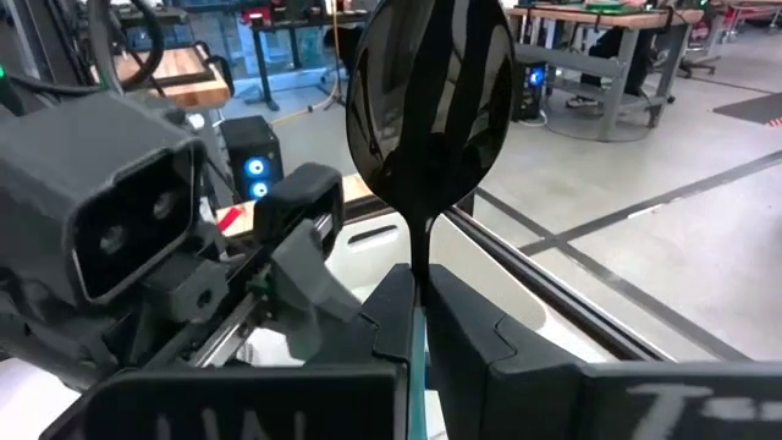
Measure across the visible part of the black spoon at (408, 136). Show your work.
Real size ≈ 3.5 cm
Edges: (347, 136), (505, 136)
Apparent size = 505 − 347 = 158 px
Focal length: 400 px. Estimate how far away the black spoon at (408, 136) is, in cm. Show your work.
Distance from the camera = focal length × real size ÷ apparent size = 400 × 3.5 ÷ 158 = 8.9 cm
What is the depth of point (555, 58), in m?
2.925
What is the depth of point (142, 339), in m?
0.127
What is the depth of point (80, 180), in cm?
10.1
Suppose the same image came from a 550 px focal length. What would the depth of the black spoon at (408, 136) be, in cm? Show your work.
Distance from the camera = focal length × real size ÷ apparent size = 550 × 3.5 ÷ 158 = 12.2 cm
